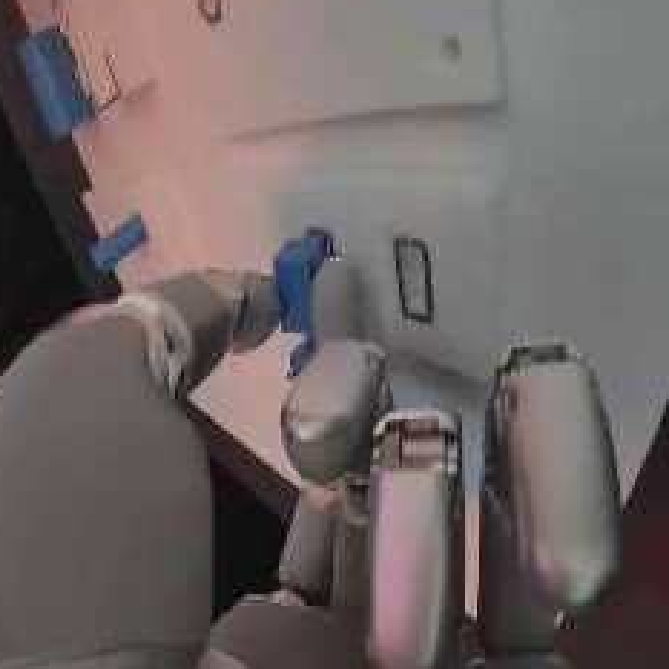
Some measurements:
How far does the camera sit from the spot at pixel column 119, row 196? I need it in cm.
about 24 cm

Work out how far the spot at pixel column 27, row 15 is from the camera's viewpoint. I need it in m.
about 0.20 m

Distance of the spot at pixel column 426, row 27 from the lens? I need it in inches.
about 3 in

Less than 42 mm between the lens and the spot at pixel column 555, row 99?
no

